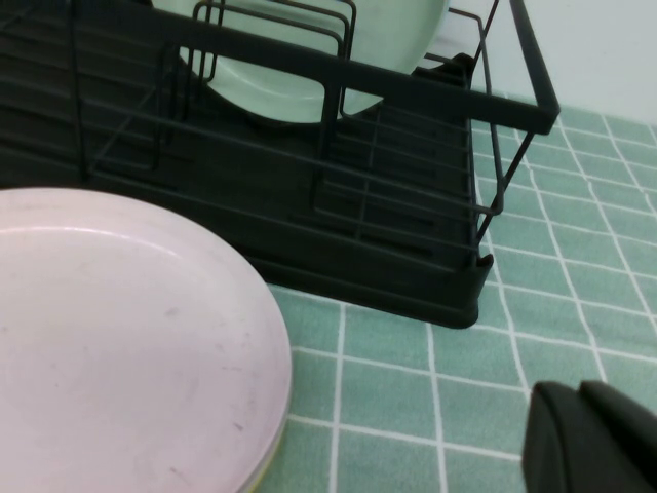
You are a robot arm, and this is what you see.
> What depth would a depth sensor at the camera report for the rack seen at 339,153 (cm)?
Around 43.0cm.
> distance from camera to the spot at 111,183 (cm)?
35.1cm.
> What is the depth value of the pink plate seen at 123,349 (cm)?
Depth: 27.9cm.
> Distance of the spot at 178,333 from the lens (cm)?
Depth: 29.0cm.
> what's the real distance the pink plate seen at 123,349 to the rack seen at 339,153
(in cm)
About 21.4cm, straight-line.
